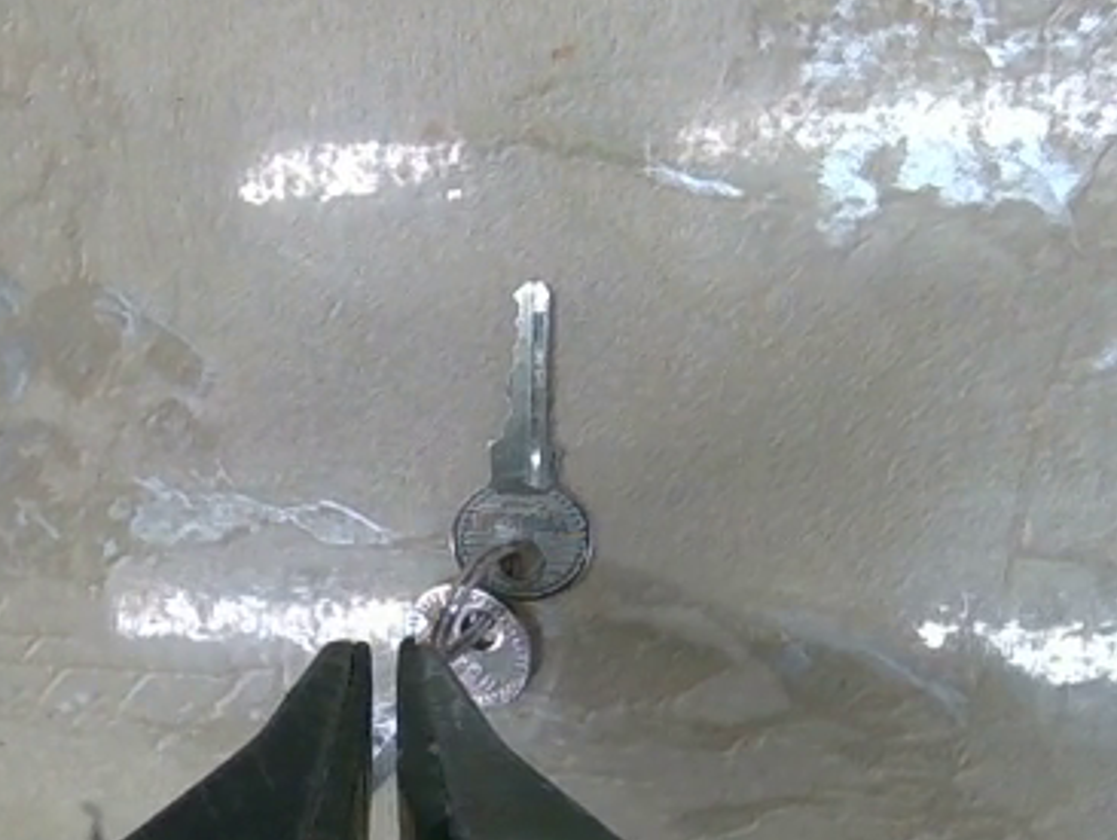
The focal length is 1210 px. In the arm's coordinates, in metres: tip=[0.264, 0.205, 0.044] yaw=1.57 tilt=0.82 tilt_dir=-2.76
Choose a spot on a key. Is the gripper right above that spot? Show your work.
Key: pixel (526, 514)
Spot straight below the gripper: (463, 618)
Gap right in the image ~ 0.009 m
Gap up in the image ~ 0.016 m
Image right, in the arm's axes = (cos(yaw), sin(yaw)) = (cos(1.57), sin(1.57)) = (0.001, 1.000)
Image up, in the arm's axes = (-sin(yaw), cos(yaw)) = (-1.000, 0.001)
Move = gap right * image right + gap up * image up = 0.009 * (0.001, 1.000) + 0.016 * (-1.000, 0.001) = (-0.016, 0.009) m
Goal = tip + move = (0.264, 0.205) + (-0.016, 0.009) = (0.248, 0.214) m
Length of the move = sqrt((-0.016)**2 + 0.009**2) = 0.018 m
Lined up (within 0.02 m)? 0.018 < 0.02, so yes
